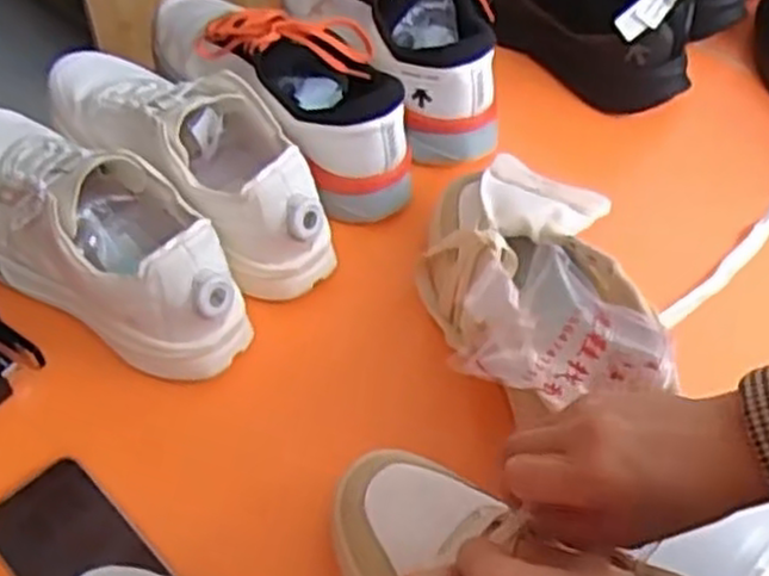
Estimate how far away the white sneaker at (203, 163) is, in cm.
66.7
